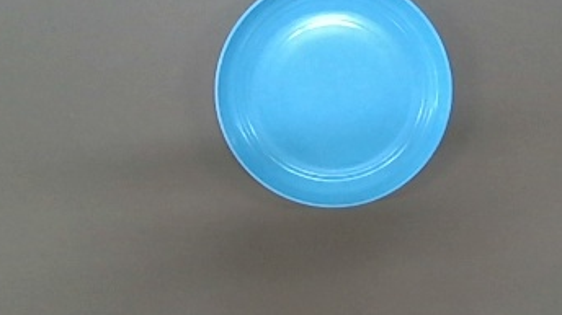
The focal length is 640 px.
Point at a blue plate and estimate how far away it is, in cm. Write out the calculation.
Position in the image: (335, 85)
Edges: (216, 90), (451, 90)
Size in pixels = 451 − 216 = 235 px
Actual size ≈ 19.7 cm
Depth = focal length × actual size ÷ size in pixels = 640 × 19.7 ÷ 235 = 53.7 cm
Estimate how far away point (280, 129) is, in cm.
55.1
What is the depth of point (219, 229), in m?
0.570
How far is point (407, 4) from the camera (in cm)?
51.8
